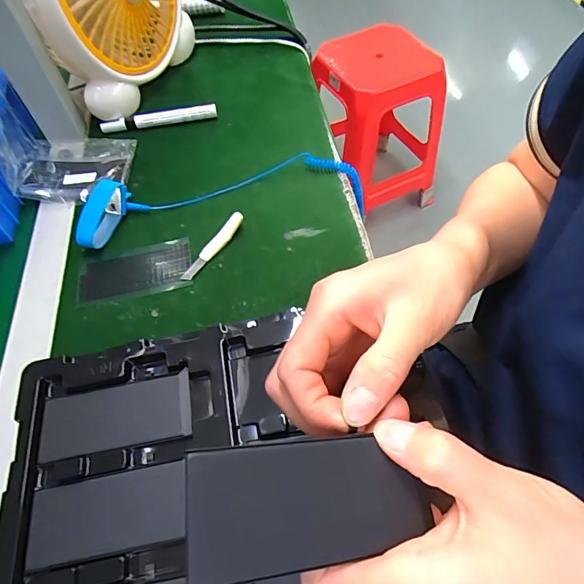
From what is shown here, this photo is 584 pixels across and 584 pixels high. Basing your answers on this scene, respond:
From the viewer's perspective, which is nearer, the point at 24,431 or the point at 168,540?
the point at 168,540

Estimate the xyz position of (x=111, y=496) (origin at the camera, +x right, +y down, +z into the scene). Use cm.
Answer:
(-11.0, 12.5, 25.2)

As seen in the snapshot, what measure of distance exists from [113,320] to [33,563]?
7.42 inches

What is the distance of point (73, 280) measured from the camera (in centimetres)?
39.7

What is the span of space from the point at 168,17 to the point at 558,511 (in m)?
0.631

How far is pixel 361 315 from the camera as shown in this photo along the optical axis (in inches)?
7.78

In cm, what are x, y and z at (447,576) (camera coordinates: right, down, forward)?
(5.5, 10.0, 14.4)

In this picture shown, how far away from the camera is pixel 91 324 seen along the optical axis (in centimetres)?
37.0

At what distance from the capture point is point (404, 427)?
0.174 metres

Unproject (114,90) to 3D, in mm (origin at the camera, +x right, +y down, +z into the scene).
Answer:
(-215, -243, 499)

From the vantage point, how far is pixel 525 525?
0.150 metres

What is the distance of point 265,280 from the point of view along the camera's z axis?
388 millimetres

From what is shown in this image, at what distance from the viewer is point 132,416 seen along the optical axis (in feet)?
0.909

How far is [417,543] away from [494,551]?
0.087 ft

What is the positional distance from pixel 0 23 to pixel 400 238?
4.243ft

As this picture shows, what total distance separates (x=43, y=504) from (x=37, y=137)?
1.324 feet

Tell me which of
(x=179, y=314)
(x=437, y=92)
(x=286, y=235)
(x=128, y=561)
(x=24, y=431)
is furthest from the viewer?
(x=437, y=92)

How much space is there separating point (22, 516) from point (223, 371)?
0.145 meters

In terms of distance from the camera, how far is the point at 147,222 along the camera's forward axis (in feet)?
1.424

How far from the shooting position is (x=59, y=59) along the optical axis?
18.11 inches

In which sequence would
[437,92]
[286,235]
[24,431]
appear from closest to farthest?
[24,431] → [286,235] → [437,92]

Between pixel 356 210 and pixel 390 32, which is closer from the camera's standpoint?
pixel 356 210

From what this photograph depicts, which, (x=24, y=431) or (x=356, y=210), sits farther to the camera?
(x=356, y=210)
